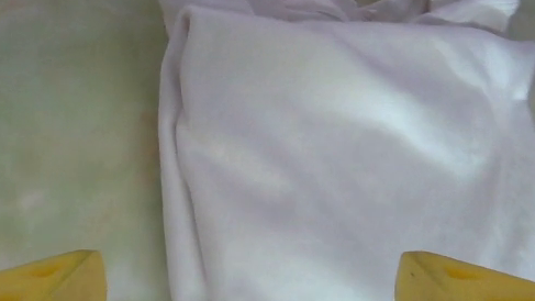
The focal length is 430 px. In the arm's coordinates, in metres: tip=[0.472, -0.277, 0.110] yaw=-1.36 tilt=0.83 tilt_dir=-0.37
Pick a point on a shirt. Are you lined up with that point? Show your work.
Shirt: pixel (355, 177)
Where the gripper would land if lowered straight down: (135, 214)
Offset right in the picture ≈ 0.086 m
Offset up in the picture ≈ 0.016 m
Picture right, in the arm's axes = (cos(yaw), sin(yaw)) = (cos(-1.36), sin(-1.36)) = (0.209, -0.978)
Picture up, in the arm's axes = (-sin(yaw), cos(yaw)) = (0.978, 0.209)
Move = offset right · picture right + offset up · picture up = 0.086 · (0.209, -0.978) + 0.016 · (0.978, 0.209) = (0.034, -0.081) m
New position = tip + move = (0.472, -0.277) + (0.034, -0.081) = (0.506, -0.358) m
Distance to move = √(0.034² + (-0.081)²) = 0.088 m
Lined up (within 0.02 m)? 0.088 ≥ 0.02, so no
